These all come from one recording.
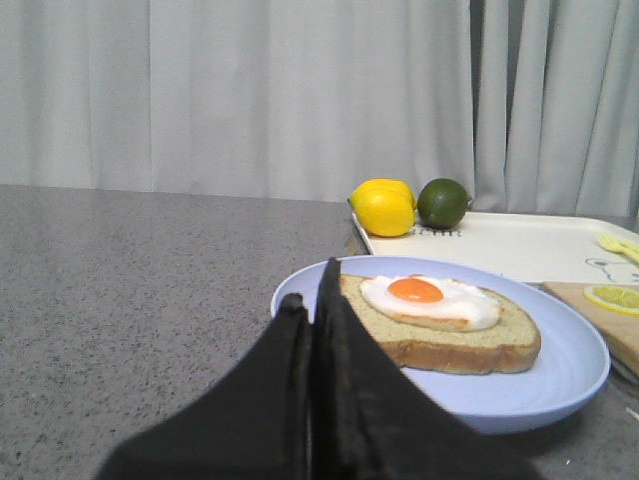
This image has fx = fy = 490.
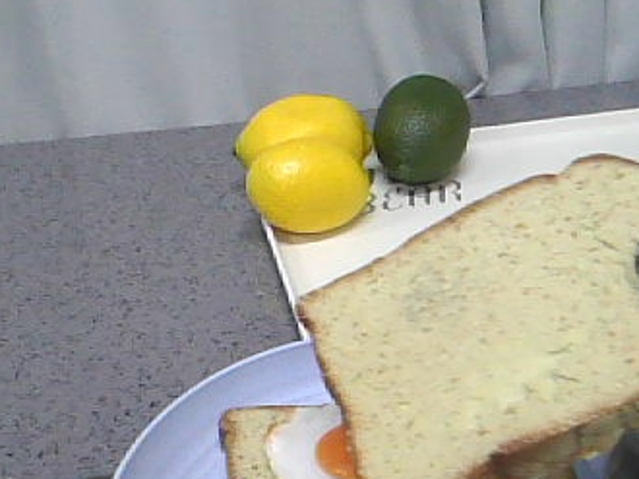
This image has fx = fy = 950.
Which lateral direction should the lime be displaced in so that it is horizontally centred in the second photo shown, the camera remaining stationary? left
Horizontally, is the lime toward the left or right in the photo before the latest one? right
